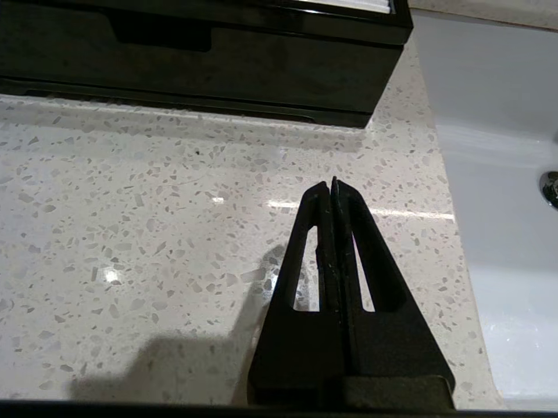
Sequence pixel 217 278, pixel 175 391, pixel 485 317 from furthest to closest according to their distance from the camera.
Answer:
pixel 485 317 → pixel 217 278 → pixel 175 391

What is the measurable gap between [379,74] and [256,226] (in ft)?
0.32

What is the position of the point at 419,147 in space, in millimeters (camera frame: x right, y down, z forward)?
(84, -37, 219)

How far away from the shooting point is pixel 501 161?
0.40m

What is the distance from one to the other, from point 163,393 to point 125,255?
0.06 metres

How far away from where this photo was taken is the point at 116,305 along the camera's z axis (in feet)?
0.51

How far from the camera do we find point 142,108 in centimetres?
20.7

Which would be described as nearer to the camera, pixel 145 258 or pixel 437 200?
pixel 145 258

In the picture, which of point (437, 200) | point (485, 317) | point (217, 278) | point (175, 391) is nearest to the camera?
point (175, 391)

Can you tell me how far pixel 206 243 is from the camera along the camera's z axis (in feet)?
0.57

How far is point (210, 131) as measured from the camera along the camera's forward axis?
0.20 meters

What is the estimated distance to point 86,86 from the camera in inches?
7.65

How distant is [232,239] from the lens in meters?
0.18

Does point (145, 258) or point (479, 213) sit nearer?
point (145, 258)

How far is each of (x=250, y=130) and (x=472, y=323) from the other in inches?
5.83

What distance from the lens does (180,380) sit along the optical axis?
5.71 inches

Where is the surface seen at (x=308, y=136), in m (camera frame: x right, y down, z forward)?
(0.017, -0.041, 0.211)

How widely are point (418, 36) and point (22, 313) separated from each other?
33.4cm

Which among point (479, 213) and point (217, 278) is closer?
point (217, 278)

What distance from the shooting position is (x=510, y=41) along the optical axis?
0.32 m

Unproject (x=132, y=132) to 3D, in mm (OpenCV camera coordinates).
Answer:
(-75, -40, 199)

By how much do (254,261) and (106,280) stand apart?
6.3cm

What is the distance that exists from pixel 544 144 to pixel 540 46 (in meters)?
0.14
